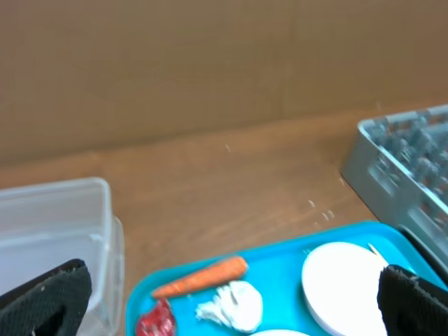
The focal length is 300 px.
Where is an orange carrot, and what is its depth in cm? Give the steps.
Pixel: (229, 270)
Edge pixels: (152, 295), (247, 264)
Apparent size = sqrt((247 - 152)**2 + (295 - 264)**2) = 100 px
Actual size ~ 12.9 cm
Distance = focal length * actual size / apparent size = 300 * 12.9 / 100 = 38.7 cm
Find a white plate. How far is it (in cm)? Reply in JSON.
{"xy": [343, 267], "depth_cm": 38.8}
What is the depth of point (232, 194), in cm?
54.0
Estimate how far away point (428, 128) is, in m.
0.591
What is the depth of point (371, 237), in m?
0.475
